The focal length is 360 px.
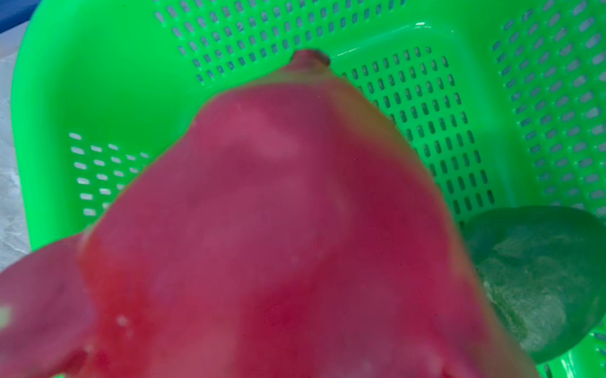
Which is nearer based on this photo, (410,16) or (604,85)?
(604,85)

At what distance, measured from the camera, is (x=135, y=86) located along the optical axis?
20.0 cm

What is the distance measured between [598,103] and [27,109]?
24.8cm

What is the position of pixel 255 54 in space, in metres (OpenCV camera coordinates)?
(-0.030, -0.077, 0.228)

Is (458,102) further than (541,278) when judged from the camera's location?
Yes

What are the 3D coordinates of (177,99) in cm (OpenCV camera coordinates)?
(-8.0, -5.2, 22.9)

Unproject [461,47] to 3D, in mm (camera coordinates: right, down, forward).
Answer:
(95, -79, 233)

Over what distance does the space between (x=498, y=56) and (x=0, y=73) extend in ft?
1.16

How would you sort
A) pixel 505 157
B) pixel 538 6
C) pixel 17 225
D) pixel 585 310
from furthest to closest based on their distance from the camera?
1. pixel 17 225
2. pixel 505 157
3. pixel 538 6
4. pixel 585 310

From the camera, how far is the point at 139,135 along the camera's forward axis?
208 mm

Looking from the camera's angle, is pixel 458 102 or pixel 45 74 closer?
pixel 45 74

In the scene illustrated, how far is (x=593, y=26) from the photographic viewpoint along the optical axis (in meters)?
0.16

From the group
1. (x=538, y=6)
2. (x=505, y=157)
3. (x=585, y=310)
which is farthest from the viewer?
(x=505, y=157)

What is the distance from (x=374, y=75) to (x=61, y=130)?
0.18m

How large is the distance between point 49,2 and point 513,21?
227 millimetres

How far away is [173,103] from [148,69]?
0.095ft

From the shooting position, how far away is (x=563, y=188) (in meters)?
0.19

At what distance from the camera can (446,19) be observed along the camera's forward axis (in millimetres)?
232

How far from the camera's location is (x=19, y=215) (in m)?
0.26

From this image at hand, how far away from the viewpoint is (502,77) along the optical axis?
217mm

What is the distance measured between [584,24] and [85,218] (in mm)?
231

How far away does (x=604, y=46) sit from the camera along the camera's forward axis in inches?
6.23

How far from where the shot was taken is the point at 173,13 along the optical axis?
18.8 cm
